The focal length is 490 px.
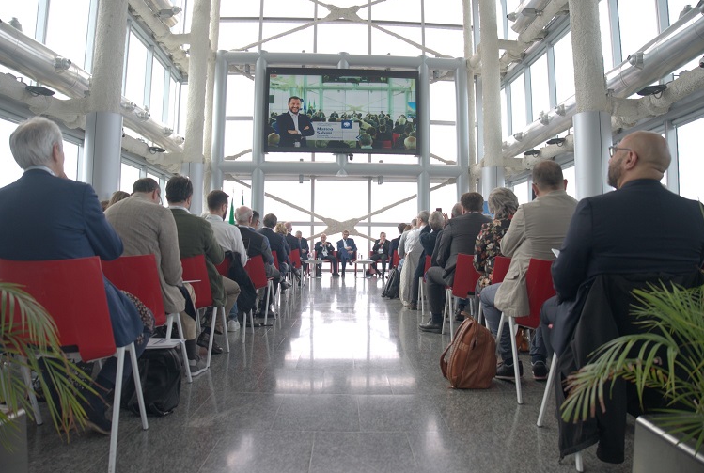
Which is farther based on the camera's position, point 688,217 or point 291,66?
point 291,66

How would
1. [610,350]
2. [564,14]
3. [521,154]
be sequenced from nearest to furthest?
[610,350], [564,14], [521,154]

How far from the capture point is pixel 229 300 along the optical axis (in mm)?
4061

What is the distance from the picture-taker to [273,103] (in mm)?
13078

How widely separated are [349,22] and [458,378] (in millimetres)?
15147

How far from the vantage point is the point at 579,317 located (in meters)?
1.76

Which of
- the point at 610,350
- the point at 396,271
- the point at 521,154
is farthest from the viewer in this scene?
the point at 521,154

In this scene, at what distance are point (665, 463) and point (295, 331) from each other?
3.88m

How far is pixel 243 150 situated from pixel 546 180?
14.0 meters

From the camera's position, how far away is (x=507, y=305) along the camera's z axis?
255 centimetres

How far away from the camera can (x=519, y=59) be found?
13.9 m

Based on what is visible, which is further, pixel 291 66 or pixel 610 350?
pixel 291 66

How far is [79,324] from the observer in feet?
5.50

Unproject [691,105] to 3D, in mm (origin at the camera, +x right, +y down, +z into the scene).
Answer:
(5323, -2051, 7799)

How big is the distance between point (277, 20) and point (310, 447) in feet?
52.3

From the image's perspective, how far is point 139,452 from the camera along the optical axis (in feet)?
6.25

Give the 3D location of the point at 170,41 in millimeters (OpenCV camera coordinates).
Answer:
(-4563, -4891, 12296)

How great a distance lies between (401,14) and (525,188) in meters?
6.93

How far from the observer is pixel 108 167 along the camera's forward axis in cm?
781

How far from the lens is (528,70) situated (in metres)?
13.9

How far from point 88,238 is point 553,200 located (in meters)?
2.21

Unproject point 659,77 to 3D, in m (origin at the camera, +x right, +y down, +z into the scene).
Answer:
(4.74, -2.45, 7.65)

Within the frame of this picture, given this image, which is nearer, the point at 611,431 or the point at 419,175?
the point at 611,431
